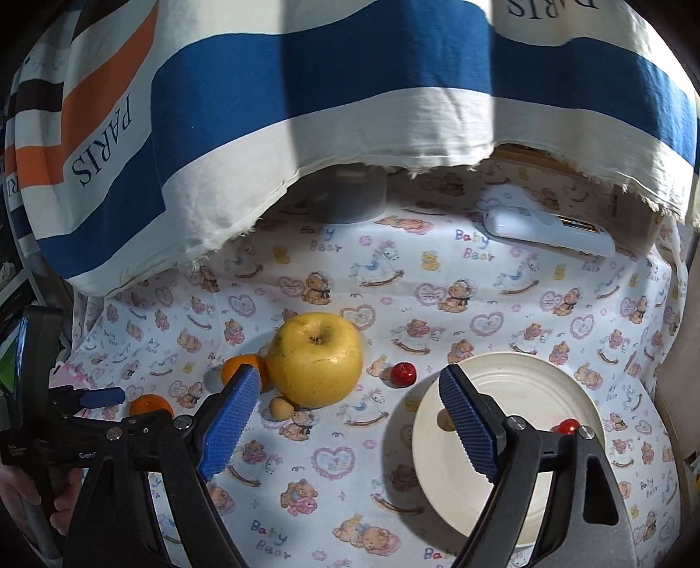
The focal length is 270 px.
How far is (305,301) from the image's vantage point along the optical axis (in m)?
0.266

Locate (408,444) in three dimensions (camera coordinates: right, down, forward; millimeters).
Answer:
(50, 130, 203)

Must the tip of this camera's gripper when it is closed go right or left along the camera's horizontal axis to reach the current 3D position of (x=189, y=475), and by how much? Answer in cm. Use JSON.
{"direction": "left", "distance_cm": 4.2}

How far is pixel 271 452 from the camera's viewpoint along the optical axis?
200 millimetres

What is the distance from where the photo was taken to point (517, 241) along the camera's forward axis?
19.5 cm

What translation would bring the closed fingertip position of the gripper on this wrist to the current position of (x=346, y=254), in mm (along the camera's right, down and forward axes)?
(-4, -71, 100)

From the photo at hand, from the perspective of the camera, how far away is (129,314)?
12.73 inches

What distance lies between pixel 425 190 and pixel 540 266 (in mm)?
149

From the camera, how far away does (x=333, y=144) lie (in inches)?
6.38

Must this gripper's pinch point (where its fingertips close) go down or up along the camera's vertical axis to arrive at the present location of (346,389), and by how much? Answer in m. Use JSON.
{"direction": "down", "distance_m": 0.045}

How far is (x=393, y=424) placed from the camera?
8.68 inches

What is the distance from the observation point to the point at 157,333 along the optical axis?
1.064 ft

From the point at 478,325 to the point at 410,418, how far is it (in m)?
0.114

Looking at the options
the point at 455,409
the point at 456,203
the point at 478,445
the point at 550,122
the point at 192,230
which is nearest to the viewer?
the point at 478,445

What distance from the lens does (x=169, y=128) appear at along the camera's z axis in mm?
92

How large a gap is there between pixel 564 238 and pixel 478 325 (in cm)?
12.2

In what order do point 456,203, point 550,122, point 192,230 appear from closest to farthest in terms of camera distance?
1. point 192,230
2. point 550,122
3. point 456,203

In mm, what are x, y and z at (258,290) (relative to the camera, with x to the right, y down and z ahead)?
(-96, -4, 271)

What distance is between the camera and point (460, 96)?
0.105 m

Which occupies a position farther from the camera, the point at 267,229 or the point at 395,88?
the point at 267,229

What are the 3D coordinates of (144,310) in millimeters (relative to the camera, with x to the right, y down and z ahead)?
(-310, 25, 318)

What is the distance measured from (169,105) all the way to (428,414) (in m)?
0.277

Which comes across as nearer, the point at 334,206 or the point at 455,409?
the point at 455,409

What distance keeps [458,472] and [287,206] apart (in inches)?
11.13

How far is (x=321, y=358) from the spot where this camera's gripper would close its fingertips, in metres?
0.084

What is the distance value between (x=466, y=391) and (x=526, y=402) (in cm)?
19.3

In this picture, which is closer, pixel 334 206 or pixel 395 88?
pixel 395 88
